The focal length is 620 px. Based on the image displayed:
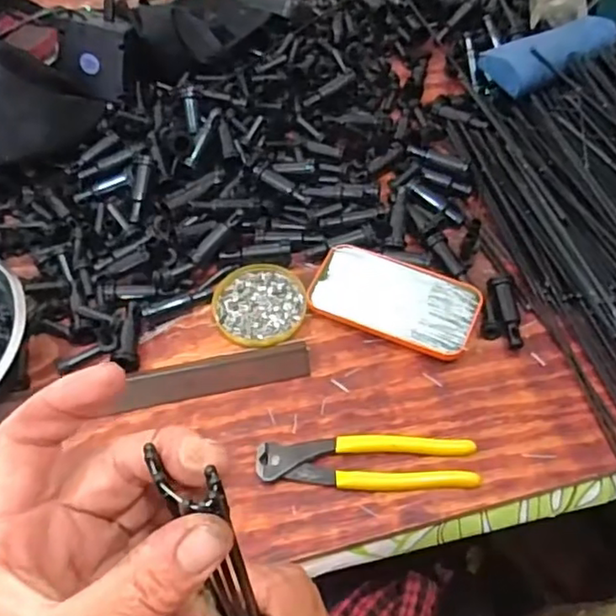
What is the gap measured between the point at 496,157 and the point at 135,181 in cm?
36.7

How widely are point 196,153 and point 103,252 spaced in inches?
5.35

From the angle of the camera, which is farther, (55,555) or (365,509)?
(365,509)

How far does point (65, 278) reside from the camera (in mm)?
587

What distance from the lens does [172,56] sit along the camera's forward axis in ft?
2.257

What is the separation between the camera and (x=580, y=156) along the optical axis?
0.618 metres

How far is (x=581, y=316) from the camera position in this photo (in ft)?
1.784

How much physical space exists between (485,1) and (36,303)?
64.6 cm

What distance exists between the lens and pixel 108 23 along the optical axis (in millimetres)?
651

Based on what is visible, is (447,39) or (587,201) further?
(447,39)

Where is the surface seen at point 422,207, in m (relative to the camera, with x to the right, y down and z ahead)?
(0.113, -0.100, 0.615)

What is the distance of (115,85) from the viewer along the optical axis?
67.2cm

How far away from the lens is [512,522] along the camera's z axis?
0.490m

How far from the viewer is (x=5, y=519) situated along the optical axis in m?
0.207

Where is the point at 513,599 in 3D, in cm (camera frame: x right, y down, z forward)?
(37.4, 53.1, 112.9)

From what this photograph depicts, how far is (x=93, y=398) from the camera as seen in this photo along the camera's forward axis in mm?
213

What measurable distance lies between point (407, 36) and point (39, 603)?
757 mm

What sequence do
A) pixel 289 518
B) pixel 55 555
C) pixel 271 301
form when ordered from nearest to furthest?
pixel 55 555 < pixel 289 518 < pixel 271 301

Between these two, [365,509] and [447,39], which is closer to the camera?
[365,509]

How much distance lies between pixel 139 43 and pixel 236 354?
37.2cm

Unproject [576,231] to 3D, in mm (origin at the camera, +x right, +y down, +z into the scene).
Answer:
(253, -72, 587)

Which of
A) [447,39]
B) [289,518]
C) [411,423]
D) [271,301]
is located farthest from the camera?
[447,39]

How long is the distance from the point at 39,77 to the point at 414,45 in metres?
0.441
